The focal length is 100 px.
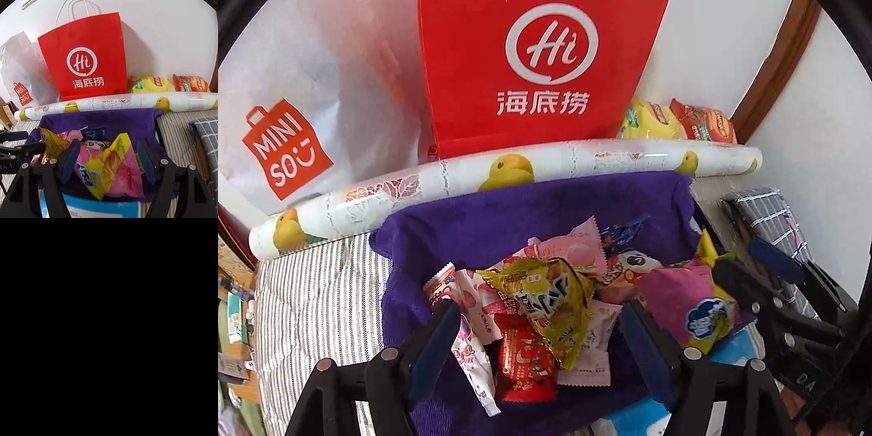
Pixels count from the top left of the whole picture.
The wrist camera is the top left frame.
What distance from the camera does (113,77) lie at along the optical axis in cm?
26.9

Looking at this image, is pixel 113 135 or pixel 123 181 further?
pixel 113 135

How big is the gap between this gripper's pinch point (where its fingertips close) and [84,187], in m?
0.113

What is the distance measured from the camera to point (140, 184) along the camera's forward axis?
0.109 meters

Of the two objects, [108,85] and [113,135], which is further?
[108,85]

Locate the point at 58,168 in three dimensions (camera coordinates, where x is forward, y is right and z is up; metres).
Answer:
(0.065, -0.041, -0.047)

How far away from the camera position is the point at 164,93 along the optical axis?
0.247 m

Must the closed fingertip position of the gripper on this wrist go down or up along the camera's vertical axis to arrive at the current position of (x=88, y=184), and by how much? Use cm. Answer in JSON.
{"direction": "down", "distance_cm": 5.5}

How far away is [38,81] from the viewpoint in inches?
10.91

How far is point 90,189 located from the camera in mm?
106

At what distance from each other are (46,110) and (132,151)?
281 mm

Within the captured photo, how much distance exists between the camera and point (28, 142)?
0.676ft

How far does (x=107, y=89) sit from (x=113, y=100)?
5.1cm

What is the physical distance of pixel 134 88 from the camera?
30.8 cm

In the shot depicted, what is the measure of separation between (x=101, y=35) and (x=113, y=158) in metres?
0.247

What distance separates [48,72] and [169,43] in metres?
0.445

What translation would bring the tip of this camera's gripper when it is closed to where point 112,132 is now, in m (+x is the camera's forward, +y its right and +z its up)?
(0.123, 0.007, -0.015)

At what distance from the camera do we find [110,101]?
0.258 m

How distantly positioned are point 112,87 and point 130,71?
0.431 ft

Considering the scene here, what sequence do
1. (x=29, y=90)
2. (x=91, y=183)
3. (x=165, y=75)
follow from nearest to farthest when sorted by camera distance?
(x=91, y=183) < (x=29, y=90) < (x=165, y=75)

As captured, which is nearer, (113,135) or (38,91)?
(113,135)

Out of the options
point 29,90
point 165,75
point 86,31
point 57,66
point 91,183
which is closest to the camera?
point 91,183

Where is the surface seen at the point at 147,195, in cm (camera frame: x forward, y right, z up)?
(10.8, 5.9, -13.0)

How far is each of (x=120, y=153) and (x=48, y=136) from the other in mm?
131

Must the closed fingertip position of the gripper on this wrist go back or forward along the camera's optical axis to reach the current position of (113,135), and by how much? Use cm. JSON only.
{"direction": "forward", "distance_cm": 11.5}

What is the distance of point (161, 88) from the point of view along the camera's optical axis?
302 mm

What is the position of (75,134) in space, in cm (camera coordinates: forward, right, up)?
(21.4, -7.3, -5.5)
